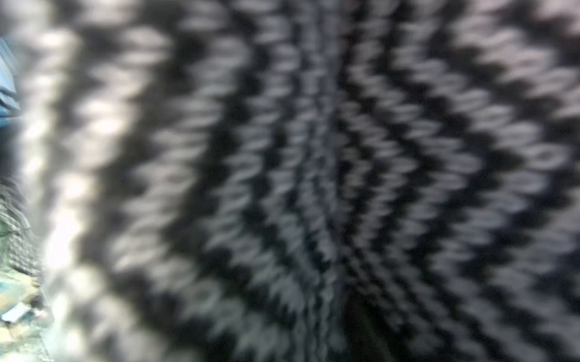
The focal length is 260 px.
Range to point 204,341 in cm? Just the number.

5.0

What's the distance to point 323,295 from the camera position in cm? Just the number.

7.9

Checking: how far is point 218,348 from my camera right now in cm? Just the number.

5.2

